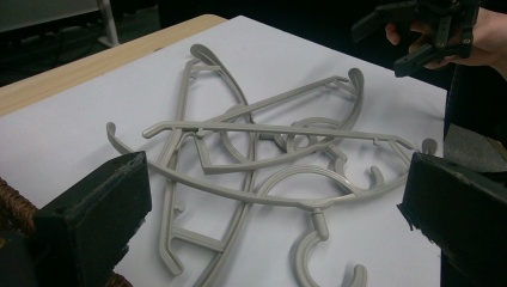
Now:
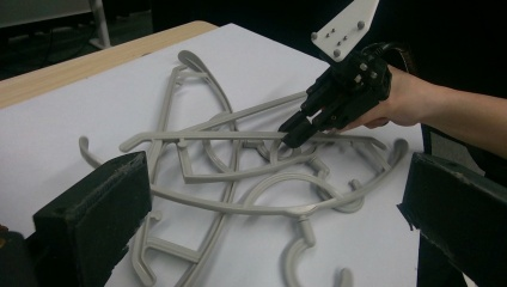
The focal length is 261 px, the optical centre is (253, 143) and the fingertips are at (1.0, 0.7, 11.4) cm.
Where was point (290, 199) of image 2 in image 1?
[306, 192]
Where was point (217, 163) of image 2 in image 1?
[233, 153]
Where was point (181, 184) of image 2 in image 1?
[201, 174]
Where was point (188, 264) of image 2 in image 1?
[213, 254]
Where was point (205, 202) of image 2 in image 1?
[226, 190]
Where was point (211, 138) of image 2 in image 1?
[227, 129]
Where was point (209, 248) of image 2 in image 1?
[233, 237]
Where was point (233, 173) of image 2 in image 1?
[250, 163]
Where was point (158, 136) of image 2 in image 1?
[178, 125]
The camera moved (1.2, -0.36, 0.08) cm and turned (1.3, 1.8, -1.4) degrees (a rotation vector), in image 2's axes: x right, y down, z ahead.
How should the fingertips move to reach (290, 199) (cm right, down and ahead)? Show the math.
Match in image 1: (306, 192)
Lens distortion: small
Corrected for the turn = (306, 192) rotated by (-1.3, -1.8, 1.4) degrees = (296, 199)
Parallax in x = 296 − 290 = 6 px, too small to triangulate
Estimated depth ≈ 30.4 cm
Right of the camera = (x − centre x) × depth ÷ focal length = (290 − 253) × 30.4 ÷ 261 = 4.3 cm
Down from the camera = (y − centre y) × depth ÷ focal length = (199 − 143) × 30.4 ÷ 261 = 6.5 cm
From the fingertips = (right, down, depth) − fingertips = (4.3, 6.5, 30.4) − (1.0, 0.7, 11.4) = (3.3, 5.8, 19.0) cm
Would the fingertips close on that exact spot? no
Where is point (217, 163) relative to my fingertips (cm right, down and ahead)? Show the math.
Match in image 1: (233, 153)
Lens distortion: small
Corrected for the turn = (233, 153) rotated by (-1.3, -1.8, 1.4) degrees = (224, 158)
Parallax in x = 224 − 217 = 7 px, too small to triangulate
Estimated depth ≈ 31.1 cm
Right of the camera = (x − centre x) × depth ÷ focal length = (217 − 253) × 31.1 ÷ 261 = -4.3 cm
Down from the camera = (y − centre y) × depth ÷ focal length = (163 − 143) × 31.1 ÷ 261 = 2.4 cm
From the fingertips = (right, down, depth) − fingertips = (-4.3, 2.4, 31.1) − (1.0, 0.7, 11.4) = (-5.3, 1.7, 19.7) cm
Would the fingertips close on that exact spot? no
